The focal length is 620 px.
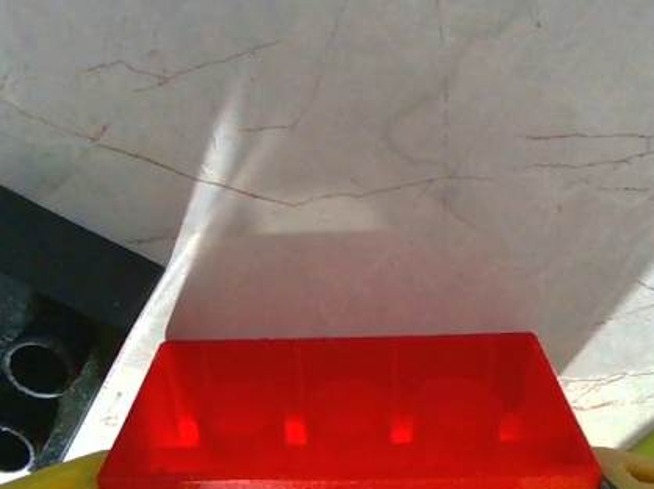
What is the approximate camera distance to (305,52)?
0.278 ft

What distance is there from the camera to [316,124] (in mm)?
89

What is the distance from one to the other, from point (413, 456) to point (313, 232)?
0.121ft

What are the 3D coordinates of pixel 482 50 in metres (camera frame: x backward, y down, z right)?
(-0.084, -0.027, 0.021)

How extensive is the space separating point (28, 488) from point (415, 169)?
2.65 inches

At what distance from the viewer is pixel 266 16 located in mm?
83

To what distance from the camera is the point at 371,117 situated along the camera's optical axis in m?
0.088

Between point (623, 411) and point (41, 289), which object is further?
point (623, 411)

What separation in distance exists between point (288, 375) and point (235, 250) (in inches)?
0.84

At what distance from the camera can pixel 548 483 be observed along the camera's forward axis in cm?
7.4

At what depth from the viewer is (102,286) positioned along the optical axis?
0.290ft

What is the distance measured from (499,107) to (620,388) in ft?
0.186

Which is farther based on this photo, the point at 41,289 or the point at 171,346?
the point at 171,346

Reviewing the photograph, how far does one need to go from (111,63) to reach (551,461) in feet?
0.260

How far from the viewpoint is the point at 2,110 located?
3.52 inches

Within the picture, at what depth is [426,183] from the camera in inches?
3.63

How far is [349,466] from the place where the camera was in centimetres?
7.7

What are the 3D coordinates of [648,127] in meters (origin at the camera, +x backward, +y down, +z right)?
(-0.088, -0.017, 0.047)

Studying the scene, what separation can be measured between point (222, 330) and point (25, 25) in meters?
0.054

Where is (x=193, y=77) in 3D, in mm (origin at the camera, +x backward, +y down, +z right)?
(-87, -23, -19)
